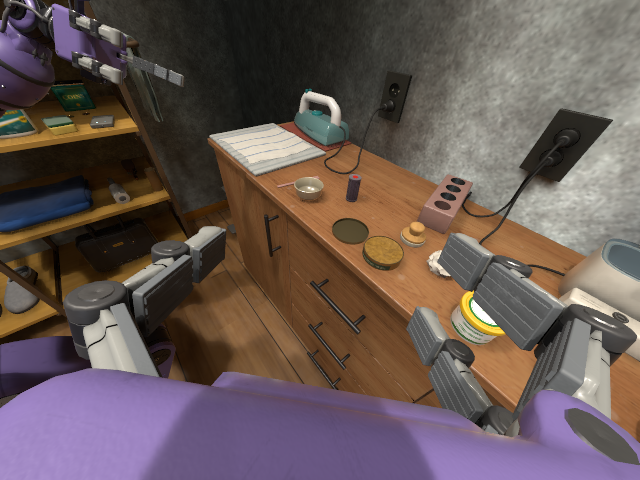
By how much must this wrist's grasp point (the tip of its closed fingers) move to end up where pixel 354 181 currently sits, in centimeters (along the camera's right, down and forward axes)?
(8.0, -16.0, 42.6)

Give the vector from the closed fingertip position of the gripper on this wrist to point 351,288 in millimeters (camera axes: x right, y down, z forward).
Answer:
(67, 95, 381)

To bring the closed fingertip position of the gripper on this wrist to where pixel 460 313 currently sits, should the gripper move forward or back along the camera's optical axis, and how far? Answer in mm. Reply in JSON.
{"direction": "forward", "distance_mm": 211}

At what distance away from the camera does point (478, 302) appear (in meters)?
0.10

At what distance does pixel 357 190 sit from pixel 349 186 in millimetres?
23

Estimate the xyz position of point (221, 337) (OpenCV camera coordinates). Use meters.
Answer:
(-0.479, 0.474, 1.129)

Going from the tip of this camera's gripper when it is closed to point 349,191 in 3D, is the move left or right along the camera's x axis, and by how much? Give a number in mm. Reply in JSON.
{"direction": "right", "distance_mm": 71}

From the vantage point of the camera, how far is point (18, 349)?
17.63 inches

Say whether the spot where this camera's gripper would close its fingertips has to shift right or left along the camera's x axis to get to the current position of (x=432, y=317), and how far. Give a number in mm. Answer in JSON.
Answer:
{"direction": "right", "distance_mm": 65}

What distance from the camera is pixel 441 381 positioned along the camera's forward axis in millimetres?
118

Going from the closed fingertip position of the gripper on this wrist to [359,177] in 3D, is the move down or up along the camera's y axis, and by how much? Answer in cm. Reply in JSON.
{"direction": "up", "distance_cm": 17.2}

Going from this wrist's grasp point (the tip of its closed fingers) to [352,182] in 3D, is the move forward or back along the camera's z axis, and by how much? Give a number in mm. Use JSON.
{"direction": "forward", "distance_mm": 433}

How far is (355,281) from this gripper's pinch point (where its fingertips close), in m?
0.37

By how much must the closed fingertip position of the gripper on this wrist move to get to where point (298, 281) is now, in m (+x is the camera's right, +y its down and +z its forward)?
(-0.077, 0.124, 0.631)

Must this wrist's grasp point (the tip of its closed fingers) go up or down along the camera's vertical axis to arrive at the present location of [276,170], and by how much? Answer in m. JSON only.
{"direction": "up", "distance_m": 0.229}

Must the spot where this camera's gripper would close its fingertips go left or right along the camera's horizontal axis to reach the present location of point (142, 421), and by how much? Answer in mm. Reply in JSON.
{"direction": "left", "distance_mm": 23}

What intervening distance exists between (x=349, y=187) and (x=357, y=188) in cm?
2.0

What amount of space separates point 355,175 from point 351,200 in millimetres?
65

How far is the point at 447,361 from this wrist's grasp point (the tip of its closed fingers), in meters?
0.08

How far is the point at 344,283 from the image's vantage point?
1.781ft
